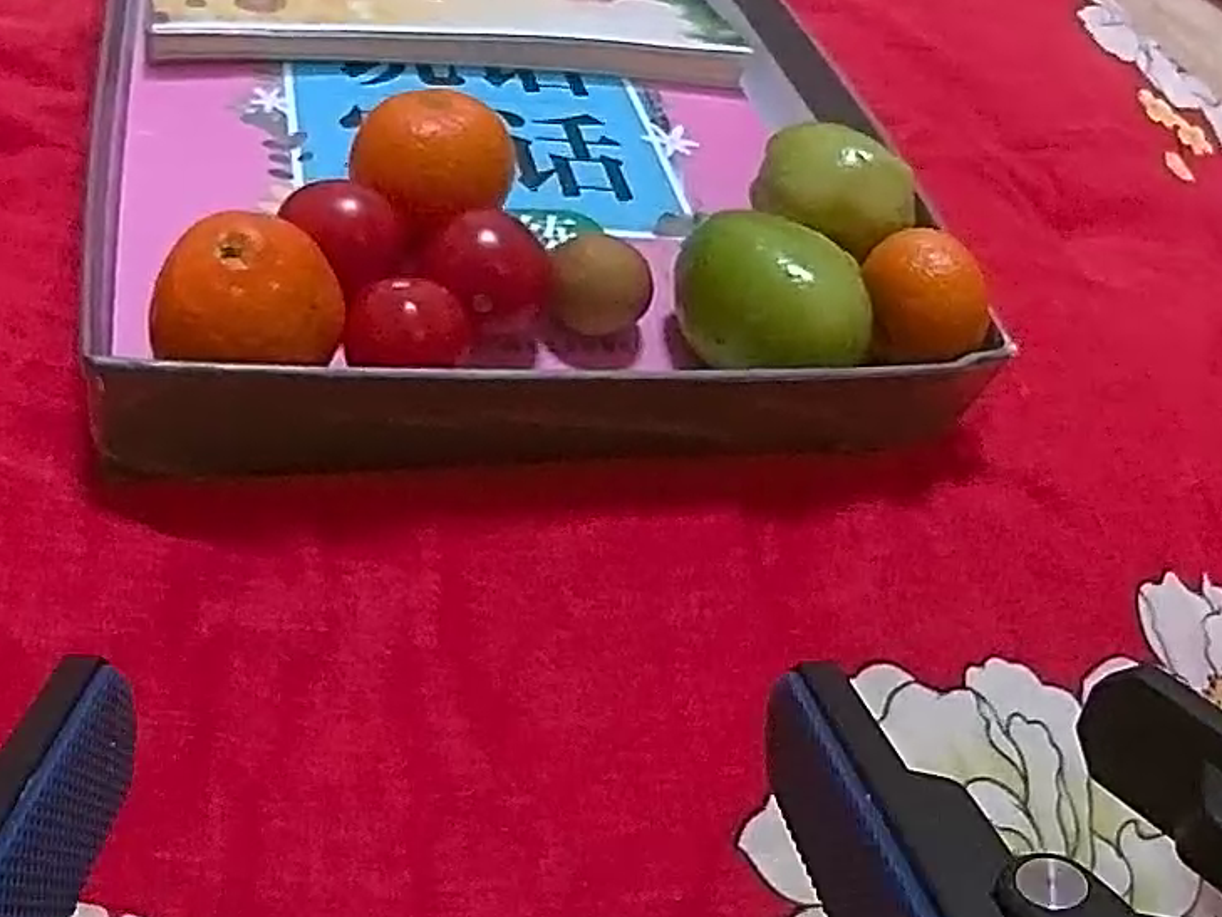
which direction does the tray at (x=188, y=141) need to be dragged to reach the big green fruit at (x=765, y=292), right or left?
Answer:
Right.
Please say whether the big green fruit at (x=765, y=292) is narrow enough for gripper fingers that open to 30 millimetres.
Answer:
No.
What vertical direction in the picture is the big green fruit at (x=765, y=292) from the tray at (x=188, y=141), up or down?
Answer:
Down.
